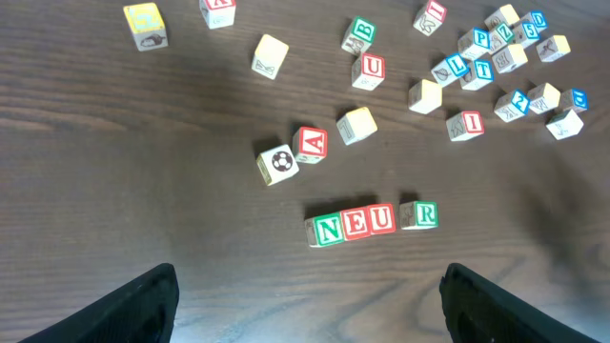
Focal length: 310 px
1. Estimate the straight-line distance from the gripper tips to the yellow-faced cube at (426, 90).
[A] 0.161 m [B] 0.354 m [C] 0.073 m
[B] 0.354 m
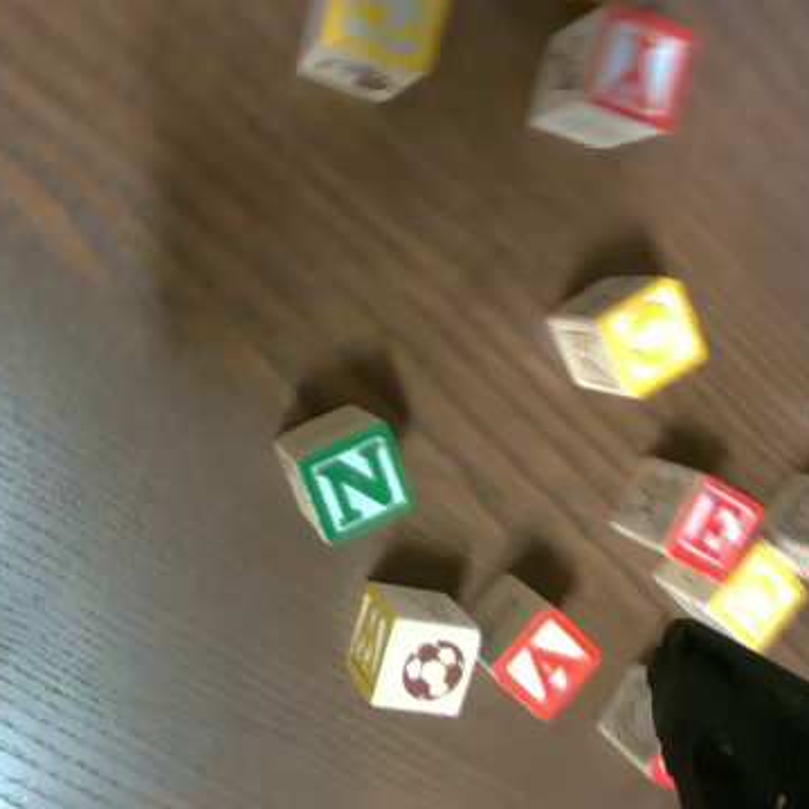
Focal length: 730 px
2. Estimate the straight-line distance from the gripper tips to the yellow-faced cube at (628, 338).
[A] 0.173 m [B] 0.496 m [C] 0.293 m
[A] 0.173 m
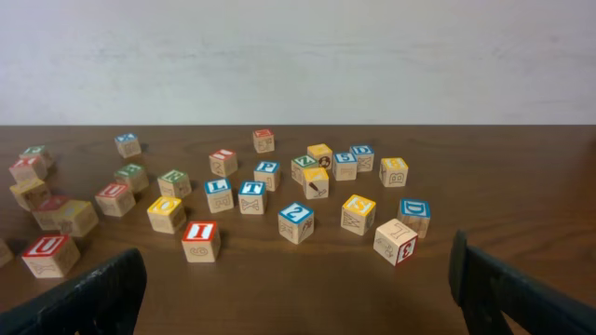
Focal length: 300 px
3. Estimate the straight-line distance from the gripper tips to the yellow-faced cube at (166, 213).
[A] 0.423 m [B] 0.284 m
[B] 0.284 m
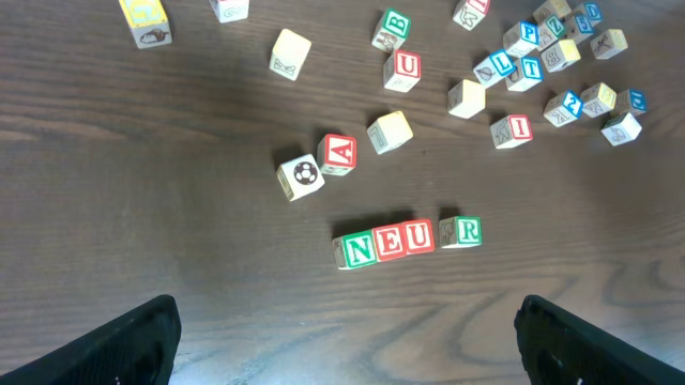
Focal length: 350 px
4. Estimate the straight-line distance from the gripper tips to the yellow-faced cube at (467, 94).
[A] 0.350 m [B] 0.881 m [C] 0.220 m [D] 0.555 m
[A] 0.350 m
